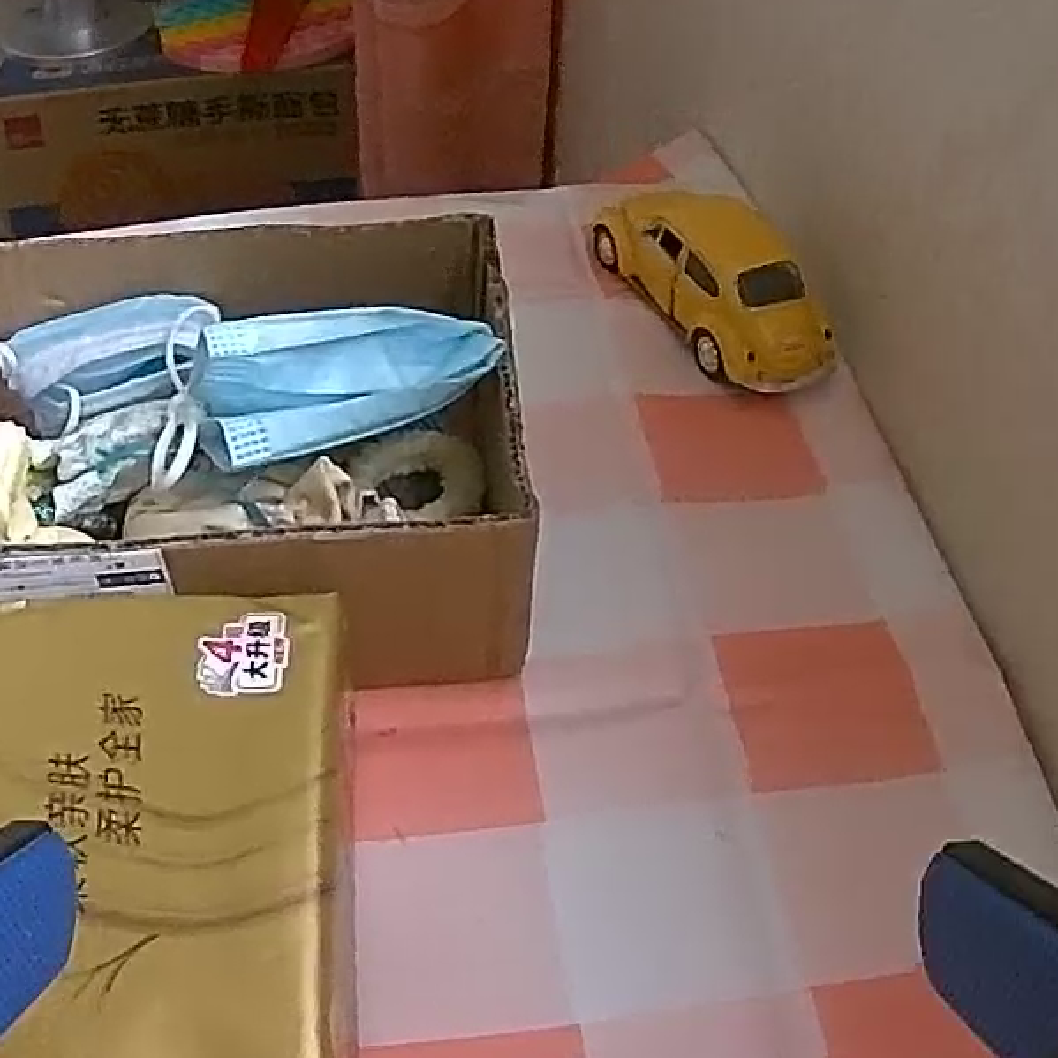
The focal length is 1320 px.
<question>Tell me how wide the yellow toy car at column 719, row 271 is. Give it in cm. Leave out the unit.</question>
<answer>5.1</answer>
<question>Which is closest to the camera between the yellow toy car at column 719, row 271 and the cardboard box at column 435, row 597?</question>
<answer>cardboard box</answer>
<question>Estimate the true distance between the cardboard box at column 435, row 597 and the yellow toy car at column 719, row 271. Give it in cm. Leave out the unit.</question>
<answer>18.4</answer>
